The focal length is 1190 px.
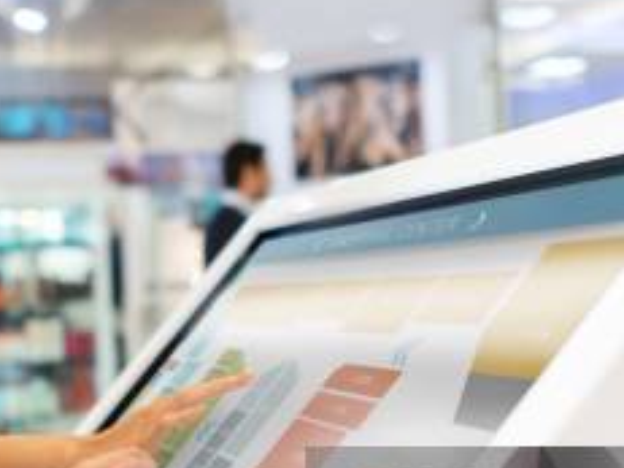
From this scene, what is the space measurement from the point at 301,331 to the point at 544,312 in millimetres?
297

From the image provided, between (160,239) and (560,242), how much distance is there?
4.92 metres

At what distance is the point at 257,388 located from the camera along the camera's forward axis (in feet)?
2.62

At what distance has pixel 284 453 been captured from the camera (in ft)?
2.23

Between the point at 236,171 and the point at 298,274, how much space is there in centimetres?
380

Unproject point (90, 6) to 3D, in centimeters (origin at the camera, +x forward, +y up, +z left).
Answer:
(531, 101, 99)

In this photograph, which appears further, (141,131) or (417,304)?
(141,131)

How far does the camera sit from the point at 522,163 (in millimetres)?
649

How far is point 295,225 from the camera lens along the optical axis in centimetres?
101

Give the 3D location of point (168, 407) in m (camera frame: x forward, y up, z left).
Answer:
(0.86, -0.13, 0.10)

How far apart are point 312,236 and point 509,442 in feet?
1.76

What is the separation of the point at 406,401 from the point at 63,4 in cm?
495

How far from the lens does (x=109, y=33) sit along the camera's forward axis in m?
5.32

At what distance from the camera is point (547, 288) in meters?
0.55

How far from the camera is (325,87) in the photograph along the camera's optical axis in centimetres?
567

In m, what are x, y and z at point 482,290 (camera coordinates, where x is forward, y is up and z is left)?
(0.62, -0.03, -0.09)

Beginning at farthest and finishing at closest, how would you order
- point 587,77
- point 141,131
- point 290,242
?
1. point 587,77
2. point 141,131
3. point 290,242

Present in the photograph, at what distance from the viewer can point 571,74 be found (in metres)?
6.83

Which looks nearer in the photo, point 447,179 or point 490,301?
point 490,301

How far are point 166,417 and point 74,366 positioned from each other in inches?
186

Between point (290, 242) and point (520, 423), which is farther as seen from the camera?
point (290, 242)

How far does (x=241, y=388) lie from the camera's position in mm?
823

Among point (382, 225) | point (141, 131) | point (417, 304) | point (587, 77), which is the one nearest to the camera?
point (417, 304)
